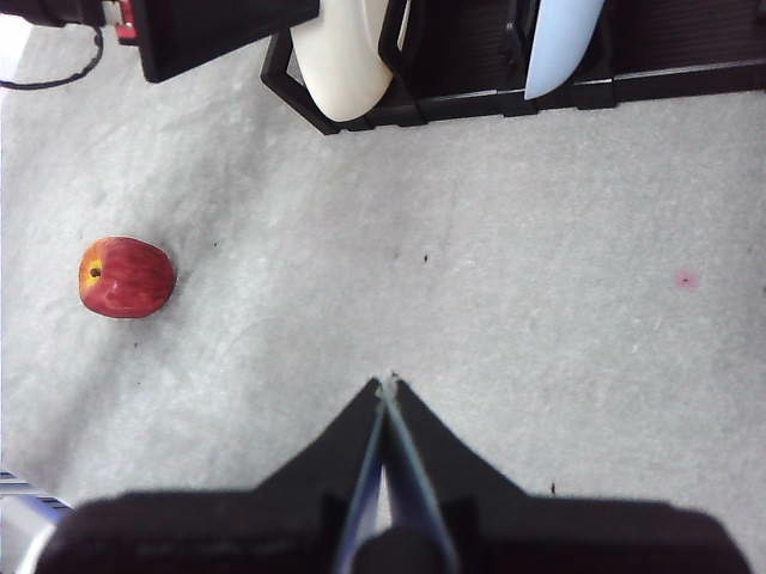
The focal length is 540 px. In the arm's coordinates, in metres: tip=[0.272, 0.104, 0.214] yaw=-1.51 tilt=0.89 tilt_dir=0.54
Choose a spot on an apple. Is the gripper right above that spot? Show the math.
Apple: at (126, 274)
Where the gripper would land: (568, 458)
Gap right in the image ≈ -0.332 m
Gap up in the image ≈ 0.151 m
Image right, in the arm's axes = (cos(yaw), sin(yaw)) = (cos(-1.51), sin(-1.51)) = (0.061, -0.998)
Image up, in the arm's axes = (-sin(yaw), cos(yaw)) = (0.998, 0.061)
Move = gap right × image right + gap up × image up = -0.332 × (0.061, -0.998) + 0.151 × (0.998, 0.061) = (0.130, 0.341) m
New position = tip + move = (0.272, 0.104) + (0.130, 0.341) = (0.402, 0.445) m
Length of the move = √(0.130² + 0.341²) = 0.365 m
Lined up (within 0.02 m)? 0.365 ≥ 0.02, so no
